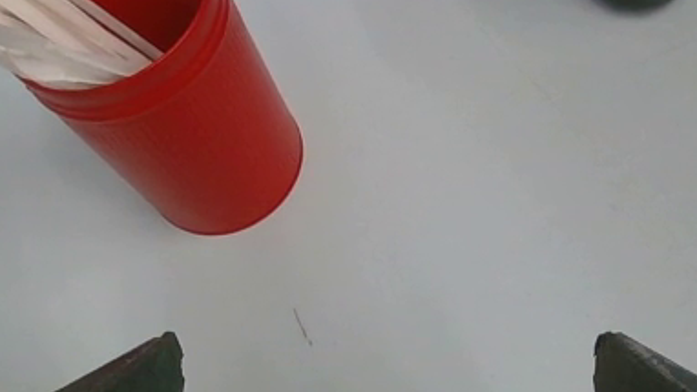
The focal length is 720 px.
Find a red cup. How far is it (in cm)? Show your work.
Position in the image: (197, 128)
Edges: (68, 123), (248, 34)
Span in pixels = sqrt((248 - 68)**2 + (123 - 34)**2) = 201 px
Actual span ~ 9.6 cm
Distance = focal length * actual span / span in pixels = 720 * 9.6 / 201 = 34.4 cm
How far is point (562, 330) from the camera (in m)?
0.390
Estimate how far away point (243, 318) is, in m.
0.423
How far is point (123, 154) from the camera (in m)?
0.355
